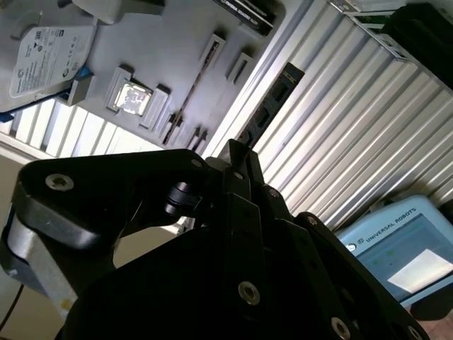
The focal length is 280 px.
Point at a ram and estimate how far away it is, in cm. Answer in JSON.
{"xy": [272, 98], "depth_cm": 14.5}
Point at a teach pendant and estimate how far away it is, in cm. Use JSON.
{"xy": [404, 248], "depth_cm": 41.7}
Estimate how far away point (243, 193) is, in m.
0.107
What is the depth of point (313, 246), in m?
0.091
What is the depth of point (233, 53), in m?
0.316
